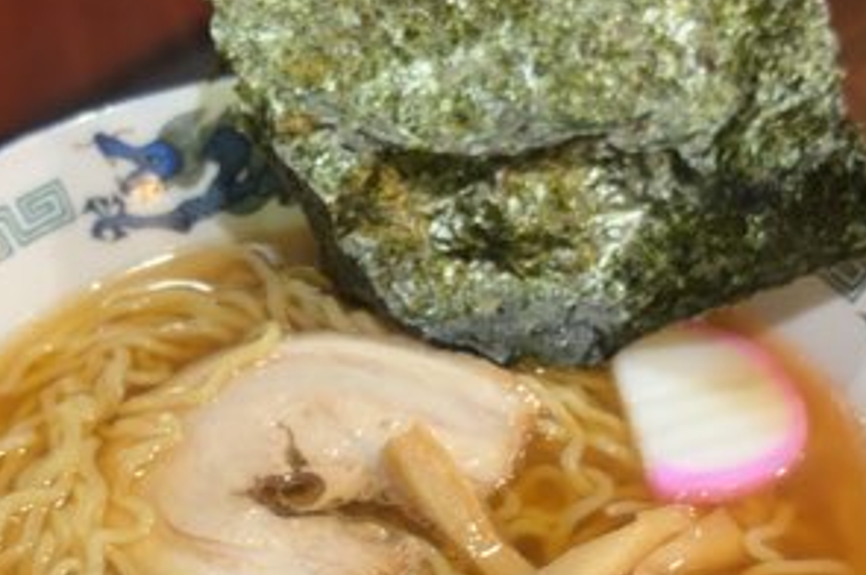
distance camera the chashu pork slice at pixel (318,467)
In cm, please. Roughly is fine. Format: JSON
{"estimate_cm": 39}

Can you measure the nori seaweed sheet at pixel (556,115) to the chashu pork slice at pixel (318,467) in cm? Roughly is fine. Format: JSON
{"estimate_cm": 7}

